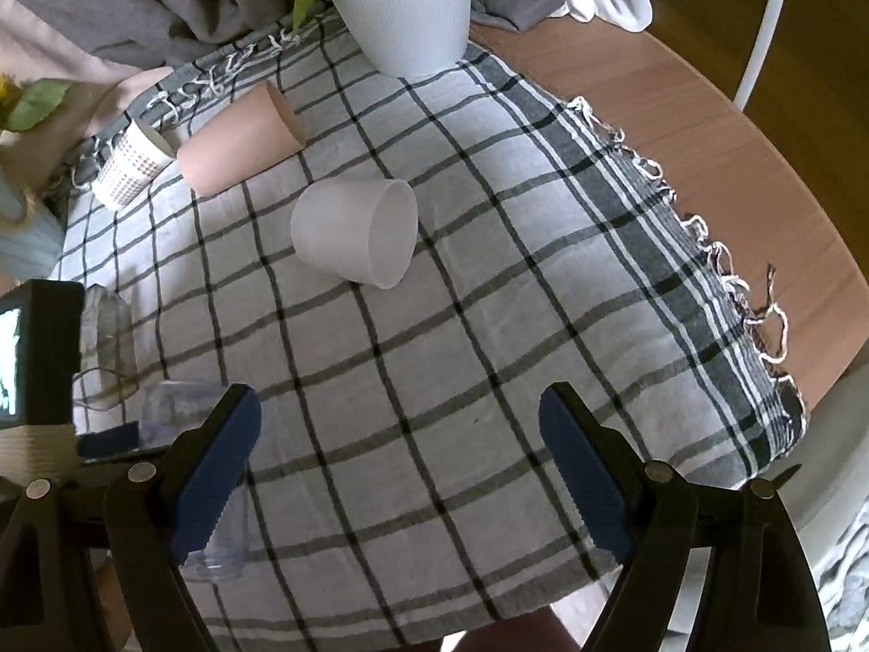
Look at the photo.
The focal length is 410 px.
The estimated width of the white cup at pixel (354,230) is 8.3 cm.
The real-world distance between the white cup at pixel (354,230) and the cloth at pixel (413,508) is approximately 16.4 cm.
